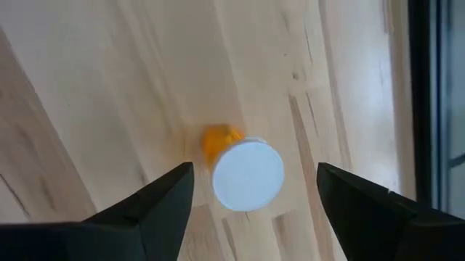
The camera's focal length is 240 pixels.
**Give me the width of the amber bottle, please. Use centimetres. No need to be exact. Tell me briefly.**
The amber bottle measures 4cm across.

